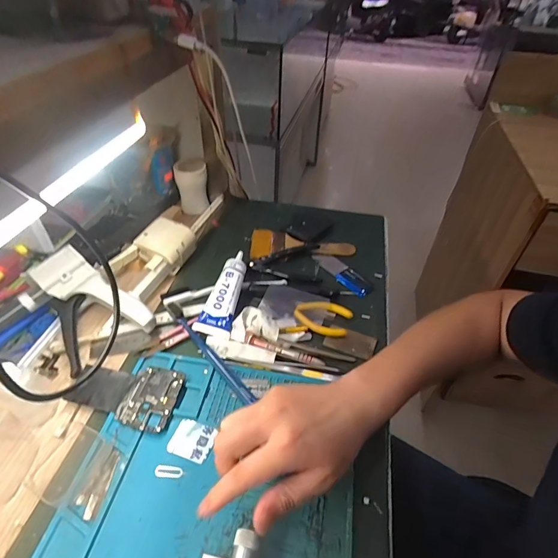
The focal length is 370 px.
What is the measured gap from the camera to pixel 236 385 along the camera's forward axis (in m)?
0.392

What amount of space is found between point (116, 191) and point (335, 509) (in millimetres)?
551

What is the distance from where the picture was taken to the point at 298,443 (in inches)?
10.88

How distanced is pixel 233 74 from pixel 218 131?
65.6 cm

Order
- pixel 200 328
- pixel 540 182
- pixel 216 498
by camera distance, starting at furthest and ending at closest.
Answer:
pixel 540 182, pixel 200 328, pixel 216 498

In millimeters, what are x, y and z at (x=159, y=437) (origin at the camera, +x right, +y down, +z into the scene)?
(-116, 155, 357)

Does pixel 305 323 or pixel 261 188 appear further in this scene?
pixel 261 188

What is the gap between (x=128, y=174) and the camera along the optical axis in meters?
0.577

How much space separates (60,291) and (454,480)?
0.611 metres

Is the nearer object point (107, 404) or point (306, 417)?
point (306, 417)

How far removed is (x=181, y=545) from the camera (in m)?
0.297

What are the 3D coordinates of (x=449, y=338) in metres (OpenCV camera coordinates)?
(0.179, 0.062, 0.385)

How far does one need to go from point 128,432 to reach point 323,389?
0.196m

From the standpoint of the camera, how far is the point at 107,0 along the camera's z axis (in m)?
0.337

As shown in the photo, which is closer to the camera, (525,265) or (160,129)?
(160,129)

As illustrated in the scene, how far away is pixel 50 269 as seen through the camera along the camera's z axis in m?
0.437

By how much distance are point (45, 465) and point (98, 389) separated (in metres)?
0.078

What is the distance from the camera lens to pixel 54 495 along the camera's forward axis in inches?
12.69

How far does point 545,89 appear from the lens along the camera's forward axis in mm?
972

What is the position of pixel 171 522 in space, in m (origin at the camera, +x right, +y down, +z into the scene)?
(-0.091, 0.206, 0.310)

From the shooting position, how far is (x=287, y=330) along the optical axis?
17.96 inches

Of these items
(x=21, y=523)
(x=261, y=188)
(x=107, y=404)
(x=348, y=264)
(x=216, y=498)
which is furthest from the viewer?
(x=261, y=188)

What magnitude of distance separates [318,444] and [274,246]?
33.8cm
